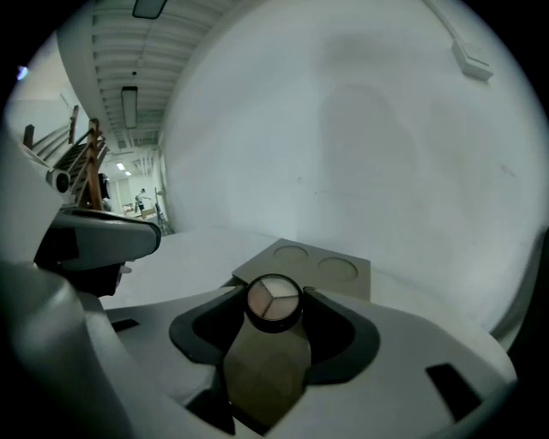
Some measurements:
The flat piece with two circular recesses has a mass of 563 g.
<question>Relative to the camera, is pixel [342, 203] nearer than pixel [240, 109]? Write 1 for yes and 0 for no.</question>
<answer>1</answer>
<question>What's the distance from my viewpoint to pixel [313, 193]?</question>
<answer>37.2 cm.</answer>
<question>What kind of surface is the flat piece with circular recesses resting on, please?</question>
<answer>It is resting on a plain white surface.</answer>
<question>Depth of the compact at [273, 303] from the viewer?</question>
<answer>9.5 cm.</answer>
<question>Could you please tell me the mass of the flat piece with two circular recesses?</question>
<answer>Its mass is 563 g.</answer>
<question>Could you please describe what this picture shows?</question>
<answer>A gripper with black fingers holds a small round object with a black rim and three pale sections, in front of a flat grey-brown piece with two circular recesses on a white surface.</answer>
<question>Need depth of the point at [306, 263] from the camera.</question>
<answer>26.3 cm.</answer>
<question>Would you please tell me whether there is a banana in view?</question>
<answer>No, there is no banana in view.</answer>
